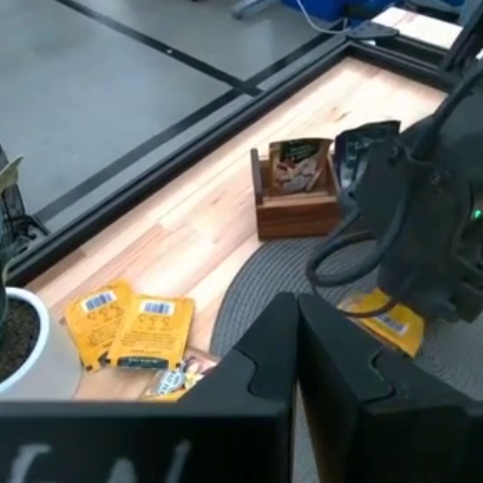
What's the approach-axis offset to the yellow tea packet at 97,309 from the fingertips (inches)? 10.5
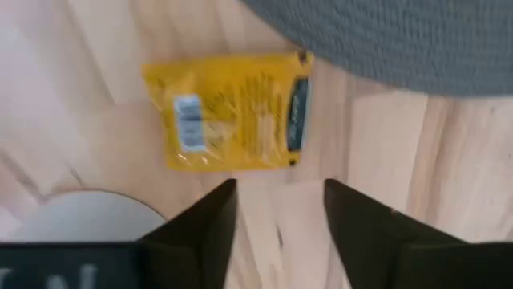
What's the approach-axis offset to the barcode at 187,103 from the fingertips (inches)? 0.9
